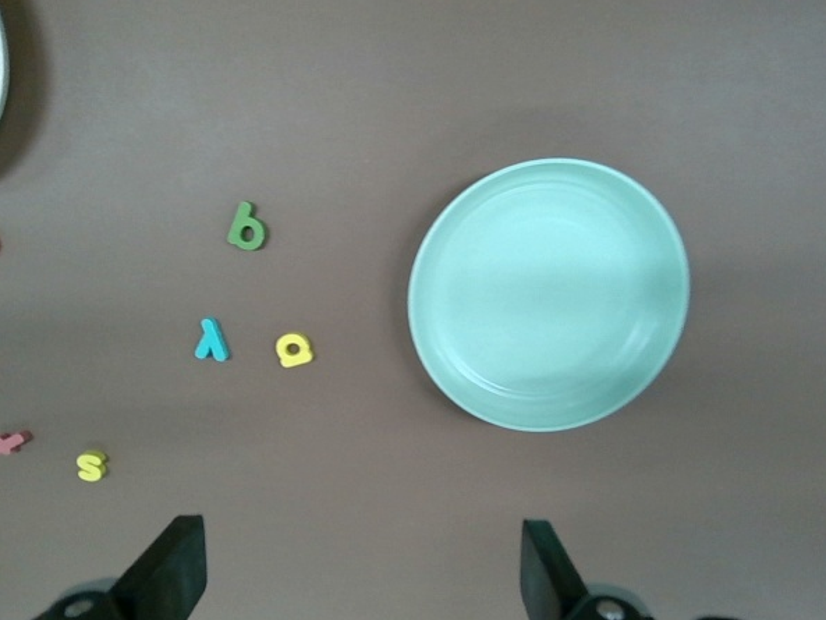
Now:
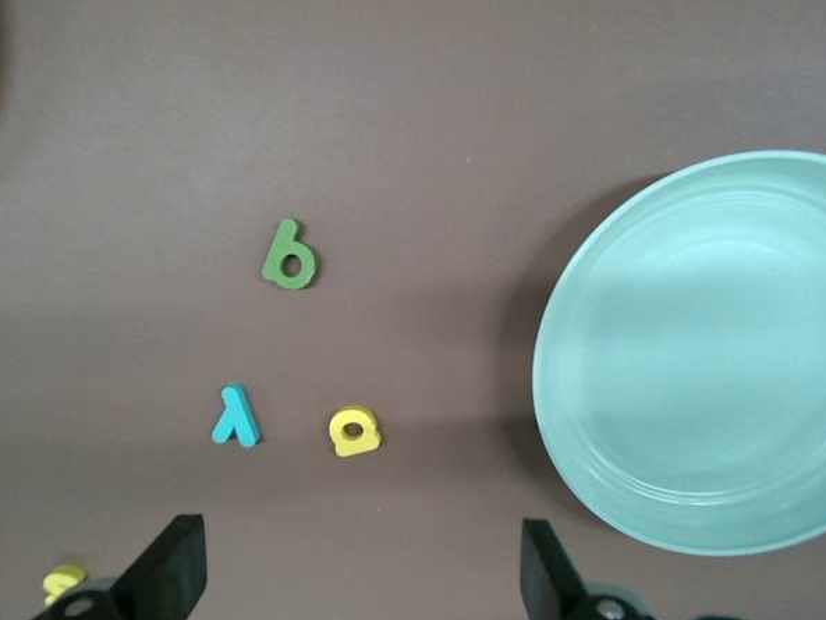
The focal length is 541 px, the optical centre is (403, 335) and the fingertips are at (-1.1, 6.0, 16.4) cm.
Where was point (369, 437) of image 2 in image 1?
[304, 354]
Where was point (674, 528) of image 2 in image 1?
[521, 415]
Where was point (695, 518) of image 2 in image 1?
[536, 408]
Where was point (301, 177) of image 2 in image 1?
[253, 173]
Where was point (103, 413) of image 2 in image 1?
[117, 339]
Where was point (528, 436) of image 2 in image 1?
[410, 351]
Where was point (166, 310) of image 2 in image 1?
[161, 265]
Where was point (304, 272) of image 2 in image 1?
[256, 238]
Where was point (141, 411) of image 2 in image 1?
[144, 337]
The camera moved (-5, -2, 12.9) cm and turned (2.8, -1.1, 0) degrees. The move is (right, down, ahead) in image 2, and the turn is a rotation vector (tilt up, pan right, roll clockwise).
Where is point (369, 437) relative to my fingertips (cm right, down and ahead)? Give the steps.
Match in image 1: (304, 354)
Lens distortion: small
Without the rotation = (304, 354) rotated by (-2.8, 1.1, 0) degrees = (314, 380)
Shift in y = 380 − 437 = -57 px
Pixels from centre = 380 − 335 = 45 px
Depth = (focal length × move down − pixels from centre × move ahead) / shift = (541 × (-2) − 45 × 12.9) / (-57) = (-1082 − 580.5) / (-57) = -1662.5 / (-57) = 29.2 cm
Right of the camera = (x − centre x) × depth / focal length = (369 − 403) × 29.2 / 541 = -1.8 cm
Down from the camera = (y − centre y) × depth / focal length = (437 − 335) × 29.2 / 541 = 5.5 cm
Offset = (right, down, depth) − fingertips = (-1.8, 5.5, 29.2) − (-1.1, 6.0, 16.4) = (-0.7, -0.5, 12.8) cm
Between the fingers? no
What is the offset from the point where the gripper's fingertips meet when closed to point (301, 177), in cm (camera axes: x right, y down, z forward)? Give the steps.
Match in image 1: (253, 173)
Lens distortion: small
Without the rotation = (253, 173) rotated by (-2.8, 1.1, 0) degrees = (266, 202)
Shift in x = 266 − 301 = -35 px
Pixels from centre = 266 − 403 = -137 px
Depth = (focal length × move right − pixels from centre × move ahead) / shift = (541 × (-5) − (-137) × 12.9) / (-35) = (-2705 − (-1767.3)) / (-35) = -937.7 / (-35) = 26.8 cm
Right of the camera = (x − centre x) × depth / focal length = (301 − 403) × 26.8 / 541 = -5.1 cm
Down from the camera = (y − centre y) × depth / focal length = (177 − 335) × 26.8 / 541 = -7.8 cm
Offset = (right, down, depth) − fingertips = (-5.1, -7.8, 26.8) − (-1.1, 6.0, 16.4) = (-4.0, -13.8, 10.4) cm
Between the fingers? no
